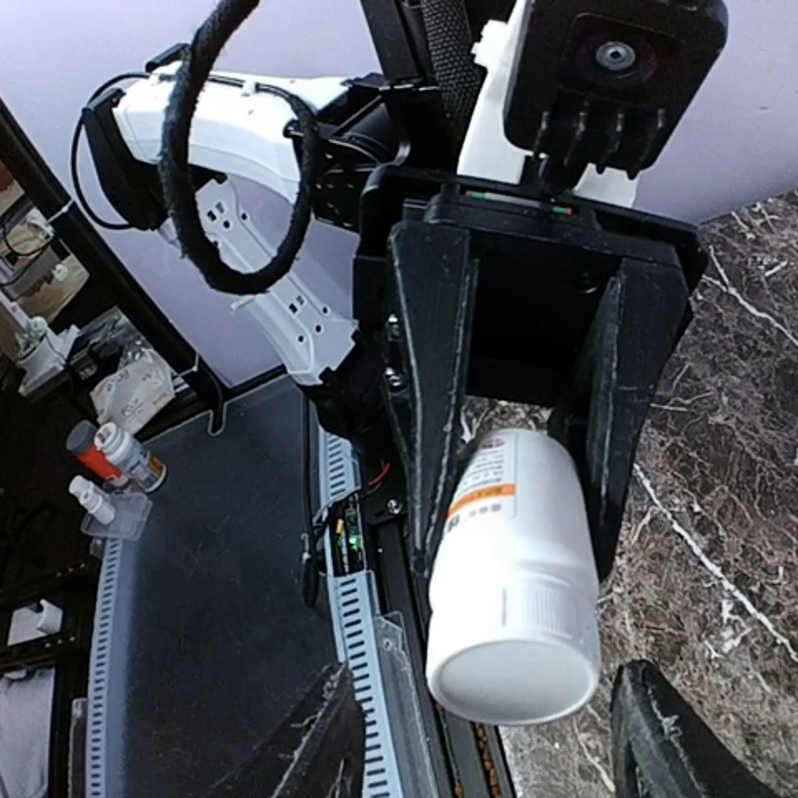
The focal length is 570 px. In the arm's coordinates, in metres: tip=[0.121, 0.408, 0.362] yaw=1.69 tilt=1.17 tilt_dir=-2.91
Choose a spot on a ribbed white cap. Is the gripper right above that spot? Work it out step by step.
Ribbed white cap: pixel (514, 655)
Where the gripper would land: (488, 689)
Gap right in the picture: about 0.008 m
Gap up in the picture: about 0.002 m
Picture right, in the arm's axes = (cos(yaw), sin(yaw)) = (cos(1.69), sin(1.69)) = (-0.119, 0.993)
Picture up, in the arm's axes = (-sin(yaw), cos(yaw)) = (-0.993, -0.119)
Move = gap right * picture right + gap up * picture up = 0.008 * (-0.119, 0.993) + 0.002 * (-0.993, -0.119) = (-0.003, 0.008) m
Target = tip + move = (0.121, 0.408) + (-0.003, 0.008) = (0.118, 0.416) m
Length of the move = sqrt((-0.003)^2 + 0.008^2) = 0.009 m
Lined up (within 0.02 m)? 0.009 < 0.02, so yes
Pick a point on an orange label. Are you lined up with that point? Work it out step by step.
Orange label: pixel (496, 491)
Where the gripper would land: (488, 689)
Gap right in the picture: about 0.005 m
Gap up in the picture: about 0.036 m
Picture right, in the arm's axes = (cos(yaw), sin(yaw)) = (cos(1.69), sin(1.69)) = (-0.119, 0.993)
Picture up, in the arm's axes = (-sin(yaw), cos(yaw)) = (-0.993, -0.119)
Move = gap right * picture right + gap up * picture up = 0.005 * (-0.119, 0.993) + 0.036 * (-0.993, -0.119) = (-0.036, 0.001) m
Target = tip + move = (0.121, 0.408) + (-0.036, 0.001) = (0.085, 0.409) m
Length of the move = sqrt((-0.036)^2 + 0.001^2) = 0.036 m
Lined up (within 0.02 m)? 0.036 >= 0.02, so no
